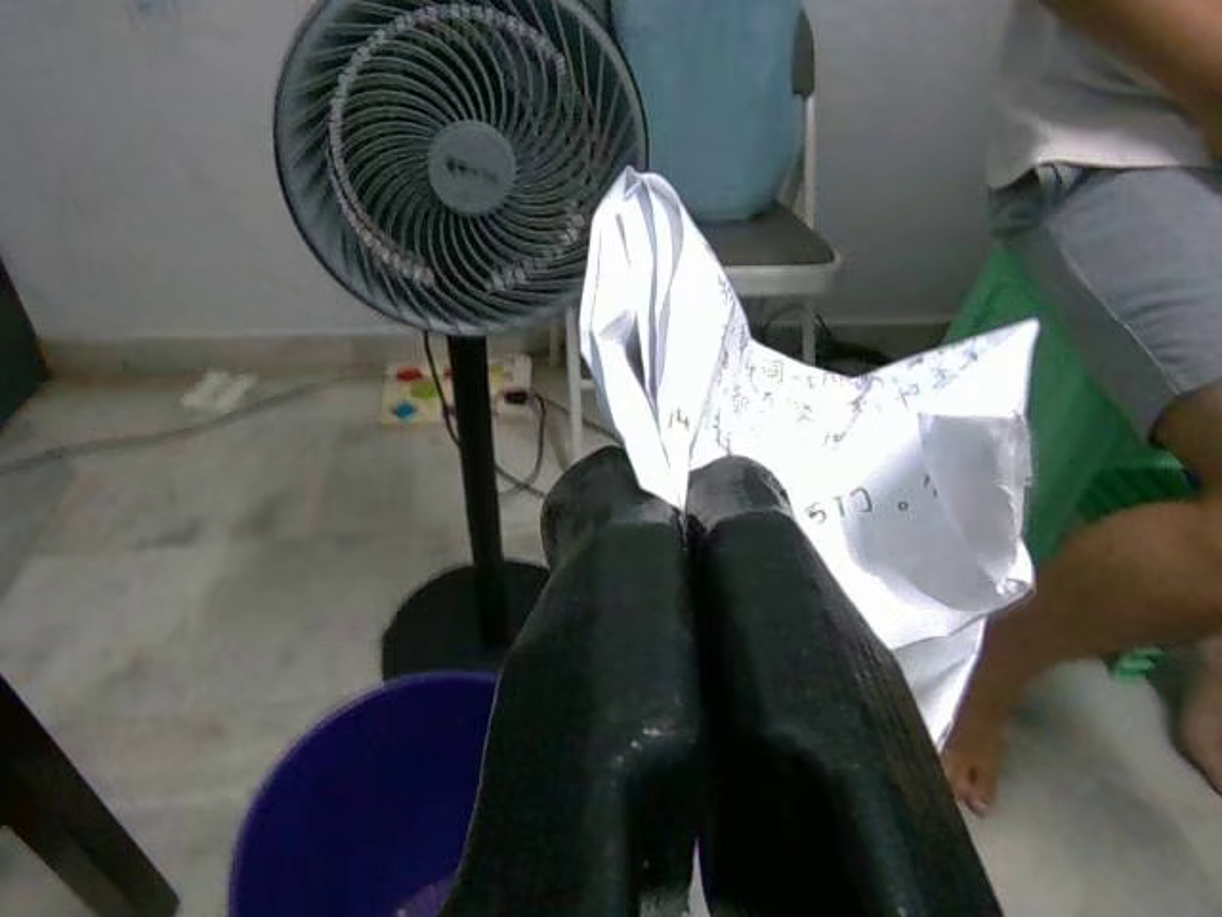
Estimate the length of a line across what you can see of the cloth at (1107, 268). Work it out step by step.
Physical size ≈ 18.4 cm
Endpoints: (1107, 170), (1107, 392)
Size in pixels = 392 - 170 = 222 px
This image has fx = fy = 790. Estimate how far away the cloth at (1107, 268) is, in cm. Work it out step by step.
Depth = focal length * physical size / size in pixels = 790 * 18.4 / 222 = 65.5 cm
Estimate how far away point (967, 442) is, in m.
0.124
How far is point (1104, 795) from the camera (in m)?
0.859
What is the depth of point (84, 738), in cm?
88.6
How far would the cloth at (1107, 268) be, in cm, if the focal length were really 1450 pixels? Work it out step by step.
Depth = focal length * physical size / size in pixels = 1450 * 18.4 / 222 = 120.2 cm
